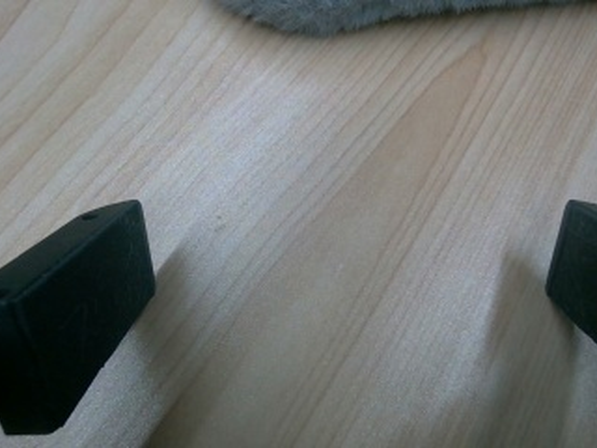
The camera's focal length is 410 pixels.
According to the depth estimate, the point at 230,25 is 128 millimetres from the camera.
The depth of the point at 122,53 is 126 millimetres.
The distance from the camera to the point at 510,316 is 90 millimetres.
